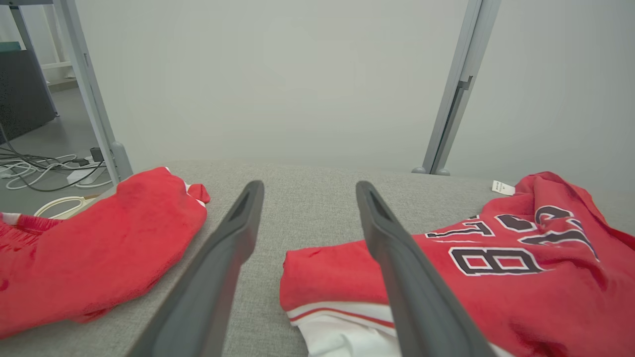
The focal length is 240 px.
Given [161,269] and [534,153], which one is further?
[534,153]

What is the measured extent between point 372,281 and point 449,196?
0.24 meters

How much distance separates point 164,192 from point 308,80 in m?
0.48

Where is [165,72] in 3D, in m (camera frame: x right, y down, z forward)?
(-0.410, -0.272, 0.640)

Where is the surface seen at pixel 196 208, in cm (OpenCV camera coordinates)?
(-12.9, 3.7, 25.8)

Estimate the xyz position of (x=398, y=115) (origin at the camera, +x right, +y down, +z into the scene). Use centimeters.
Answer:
(21.7, -15.4, 64.8)

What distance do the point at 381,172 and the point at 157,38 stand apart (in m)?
0.65

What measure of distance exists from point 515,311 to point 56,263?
34.0 cm

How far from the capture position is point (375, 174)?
414 millimetres

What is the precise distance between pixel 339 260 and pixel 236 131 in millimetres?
607

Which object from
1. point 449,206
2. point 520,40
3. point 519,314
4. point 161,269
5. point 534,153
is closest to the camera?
point 519,314

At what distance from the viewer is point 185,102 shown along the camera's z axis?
0.68 metres

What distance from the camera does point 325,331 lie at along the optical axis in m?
0.16

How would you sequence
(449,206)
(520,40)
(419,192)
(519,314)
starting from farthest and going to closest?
(520,40)
(419,192)
(449,206)
(519,314)

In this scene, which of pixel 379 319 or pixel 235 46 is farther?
pixel 235 46

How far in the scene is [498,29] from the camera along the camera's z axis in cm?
53.3

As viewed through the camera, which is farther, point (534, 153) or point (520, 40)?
point (534, 153)

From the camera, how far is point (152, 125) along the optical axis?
71.8cm

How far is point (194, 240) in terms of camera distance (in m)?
0.25

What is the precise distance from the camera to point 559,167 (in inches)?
26.54

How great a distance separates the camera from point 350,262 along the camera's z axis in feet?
0.61

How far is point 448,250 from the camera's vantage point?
20.6 cm

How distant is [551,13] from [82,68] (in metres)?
1.23
